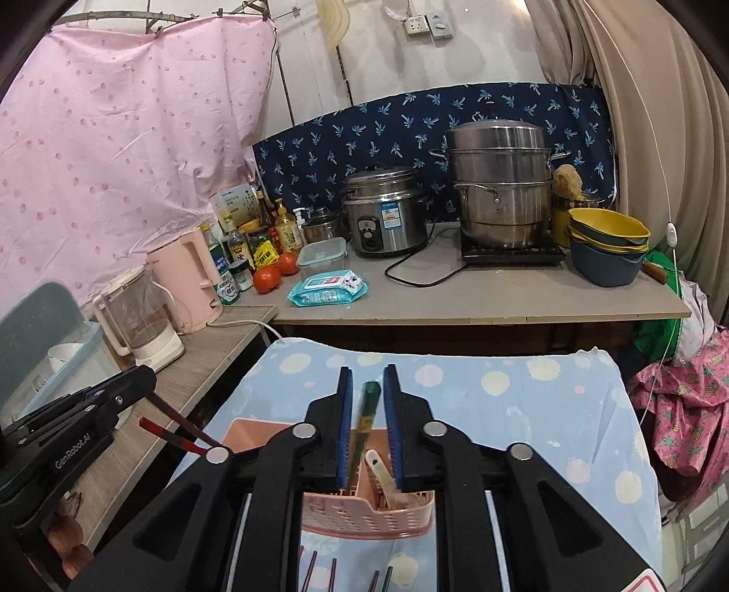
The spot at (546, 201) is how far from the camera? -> Approx. 22.8 inches.
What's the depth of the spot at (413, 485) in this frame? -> Approx. 2.5 inches.
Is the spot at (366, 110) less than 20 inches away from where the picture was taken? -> No.
